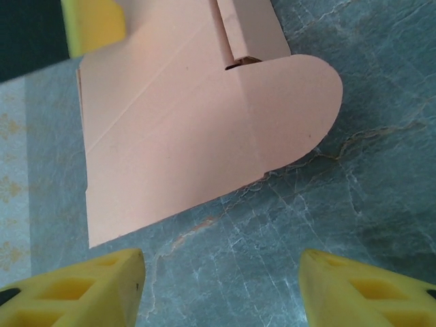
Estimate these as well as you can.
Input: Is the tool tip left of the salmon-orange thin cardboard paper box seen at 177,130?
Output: no
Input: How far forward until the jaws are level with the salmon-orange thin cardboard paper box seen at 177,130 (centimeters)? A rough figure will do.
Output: 3 cm forward.
